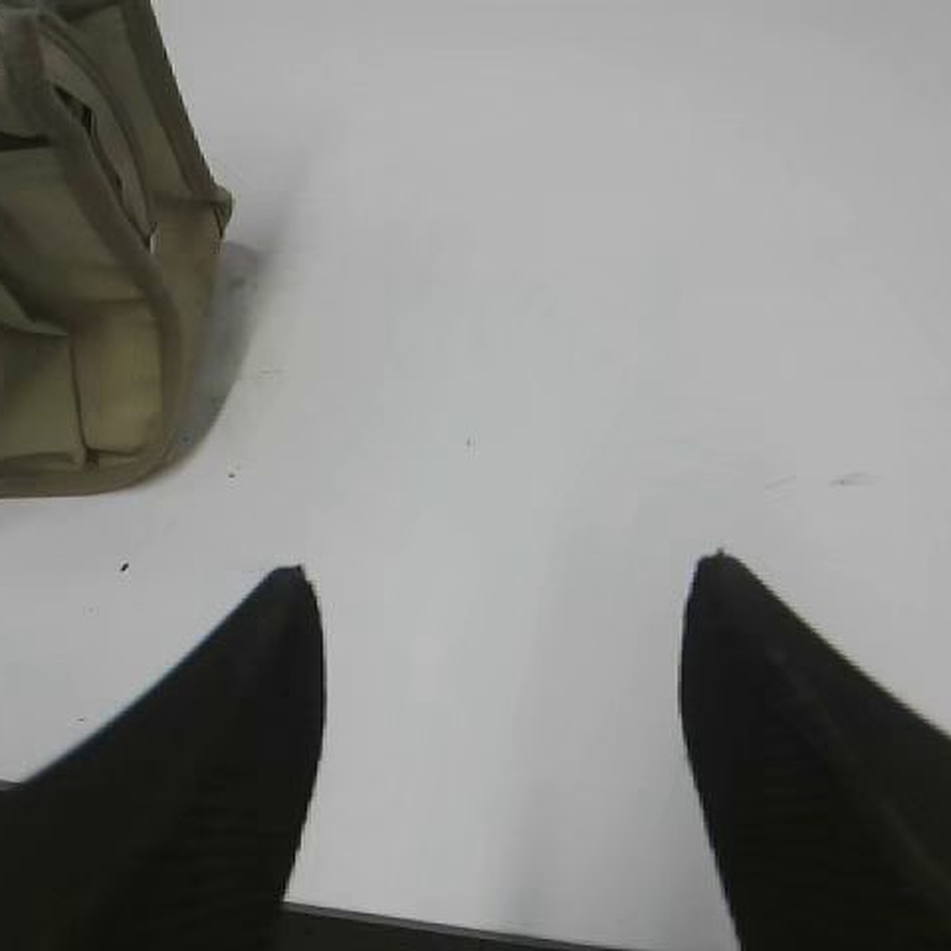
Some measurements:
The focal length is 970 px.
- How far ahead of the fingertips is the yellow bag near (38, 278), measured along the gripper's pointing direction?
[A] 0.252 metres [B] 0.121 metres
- A
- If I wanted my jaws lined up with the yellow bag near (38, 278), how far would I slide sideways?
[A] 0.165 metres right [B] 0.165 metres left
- B
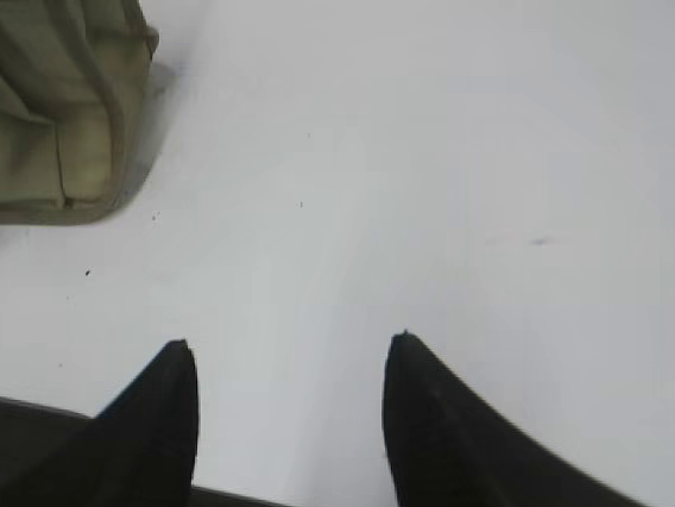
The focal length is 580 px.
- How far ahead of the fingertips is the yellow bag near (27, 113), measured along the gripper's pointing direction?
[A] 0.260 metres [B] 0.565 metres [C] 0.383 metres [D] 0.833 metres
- A
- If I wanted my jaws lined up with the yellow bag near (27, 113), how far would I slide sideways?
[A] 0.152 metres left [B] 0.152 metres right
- A
